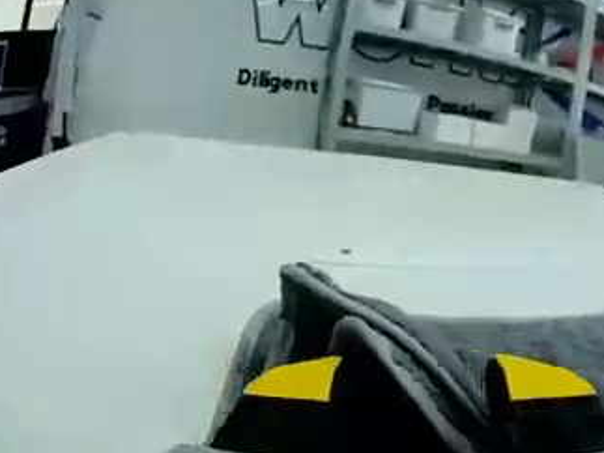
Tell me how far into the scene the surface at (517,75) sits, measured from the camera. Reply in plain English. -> Approximately 243.1 centimetres.
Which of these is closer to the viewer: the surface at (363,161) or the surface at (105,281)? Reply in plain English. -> Pretty sure it's the surface at (105,281).
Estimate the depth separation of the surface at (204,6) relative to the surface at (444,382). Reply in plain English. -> That's about 211.5 centimetres.
